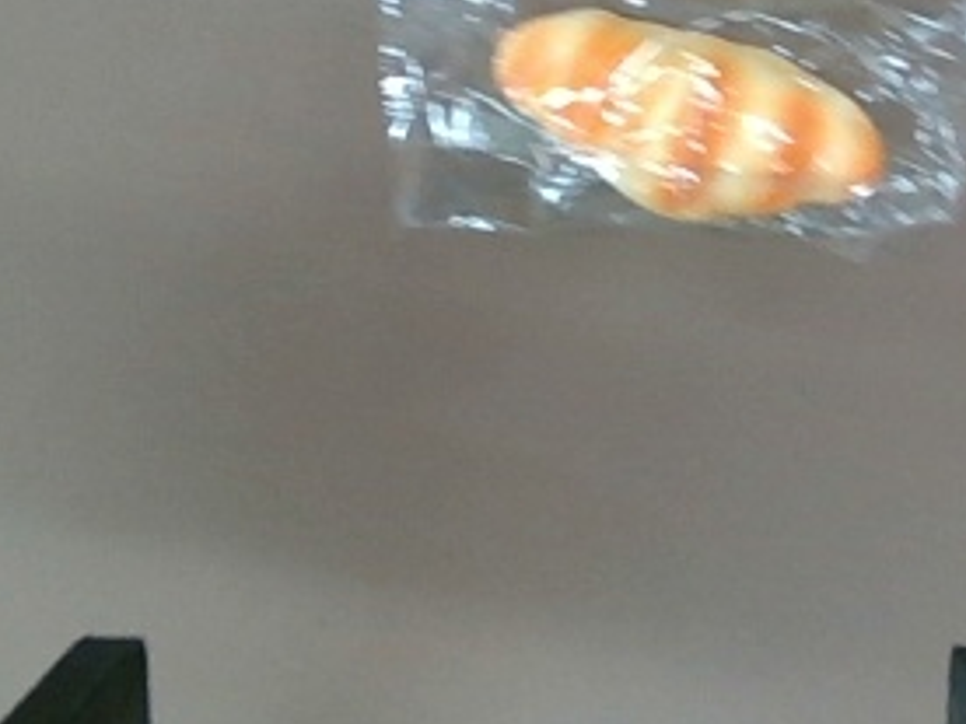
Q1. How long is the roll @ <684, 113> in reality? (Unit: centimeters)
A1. Maybe 13.1 cm.

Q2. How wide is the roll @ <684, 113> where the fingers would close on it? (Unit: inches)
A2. 2.3 in

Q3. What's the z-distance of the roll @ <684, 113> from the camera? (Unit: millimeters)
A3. 433 mm or so.

